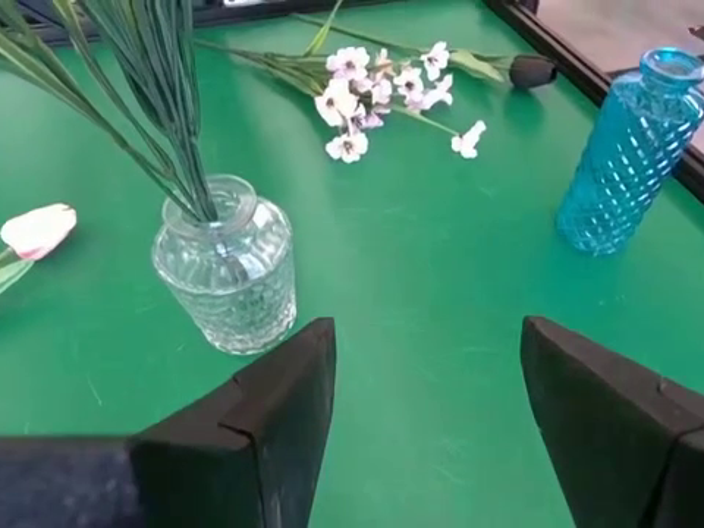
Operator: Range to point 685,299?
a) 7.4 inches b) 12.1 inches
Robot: b
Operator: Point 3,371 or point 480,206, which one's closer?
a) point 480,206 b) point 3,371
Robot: b
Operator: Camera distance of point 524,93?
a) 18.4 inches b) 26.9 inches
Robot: a
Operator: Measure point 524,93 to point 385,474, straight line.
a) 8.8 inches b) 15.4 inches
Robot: b
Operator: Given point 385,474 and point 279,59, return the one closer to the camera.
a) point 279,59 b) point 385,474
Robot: b
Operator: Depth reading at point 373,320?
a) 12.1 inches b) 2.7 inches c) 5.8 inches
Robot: a
